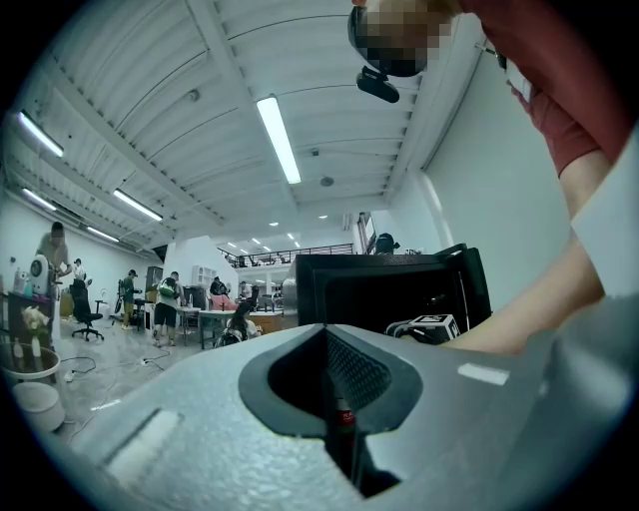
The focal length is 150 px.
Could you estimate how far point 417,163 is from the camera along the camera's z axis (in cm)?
182.0

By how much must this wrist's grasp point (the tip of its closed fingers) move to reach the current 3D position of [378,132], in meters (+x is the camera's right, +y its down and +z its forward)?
(0.764, -1.670, 1.531)

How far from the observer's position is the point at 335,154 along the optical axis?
2.003 metres

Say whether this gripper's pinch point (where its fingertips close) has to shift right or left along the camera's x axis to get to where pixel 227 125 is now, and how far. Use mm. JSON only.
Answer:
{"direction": "left", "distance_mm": 1159}

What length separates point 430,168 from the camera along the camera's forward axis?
1725mm

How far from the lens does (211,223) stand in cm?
323.2

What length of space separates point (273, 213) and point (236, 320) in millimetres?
2435

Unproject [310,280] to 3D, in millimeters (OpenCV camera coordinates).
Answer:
(-14, 36, 186)

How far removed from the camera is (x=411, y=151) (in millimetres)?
1673

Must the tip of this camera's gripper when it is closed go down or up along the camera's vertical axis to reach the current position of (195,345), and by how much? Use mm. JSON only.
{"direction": "down", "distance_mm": 1908}

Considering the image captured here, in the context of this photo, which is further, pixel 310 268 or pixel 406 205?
pixel 406 205

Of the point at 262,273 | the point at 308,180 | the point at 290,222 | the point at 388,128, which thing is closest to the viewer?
the point at 388,128

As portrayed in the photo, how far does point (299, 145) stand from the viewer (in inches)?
70.94

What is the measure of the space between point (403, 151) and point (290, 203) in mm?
2171

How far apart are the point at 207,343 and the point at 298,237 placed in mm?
3750

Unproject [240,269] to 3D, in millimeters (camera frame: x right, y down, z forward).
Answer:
(-2783, 615, 4773)

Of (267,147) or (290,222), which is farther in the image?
(290,222)

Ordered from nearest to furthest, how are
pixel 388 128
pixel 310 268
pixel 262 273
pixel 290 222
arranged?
pixel 310 268 < pixel 388 128 < pixel 290 222 < pixel 262 273

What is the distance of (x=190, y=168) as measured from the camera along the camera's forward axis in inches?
69.81

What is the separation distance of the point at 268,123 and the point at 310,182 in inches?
56.11

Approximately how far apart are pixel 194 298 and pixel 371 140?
5.226 metres

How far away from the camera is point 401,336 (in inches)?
8.43

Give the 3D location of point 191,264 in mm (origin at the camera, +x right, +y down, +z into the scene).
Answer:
(-4051, 404, 3824)

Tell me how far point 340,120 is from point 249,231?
10.480 feet

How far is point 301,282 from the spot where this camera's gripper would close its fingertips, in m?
0.082

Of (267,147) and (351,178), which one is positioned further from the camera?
(351,178)

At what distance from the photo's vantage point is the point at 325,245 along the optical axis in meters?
5.113
